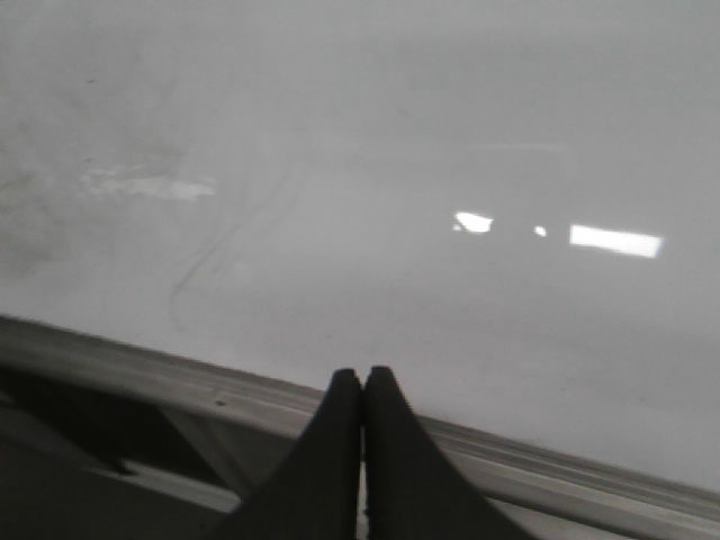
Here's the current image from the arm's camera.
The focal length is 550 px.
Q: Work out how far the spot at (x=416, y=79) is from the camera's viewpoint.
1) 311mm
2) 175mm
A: 2
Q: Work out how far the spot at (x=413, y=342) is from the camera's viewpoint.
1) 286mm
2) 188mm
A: 2
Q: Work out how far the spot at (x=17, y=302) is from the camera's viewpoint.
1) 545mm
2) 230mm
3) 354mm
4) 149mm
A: 2
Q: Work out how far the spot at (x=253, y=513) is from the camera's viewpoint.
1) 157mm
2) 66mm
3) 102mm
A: 2
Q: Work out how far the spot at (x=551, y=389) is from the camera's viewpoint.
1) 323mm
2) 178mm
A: 2
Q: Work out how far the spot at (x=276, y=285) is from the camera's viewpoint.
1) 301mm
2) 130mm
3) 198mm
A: 3
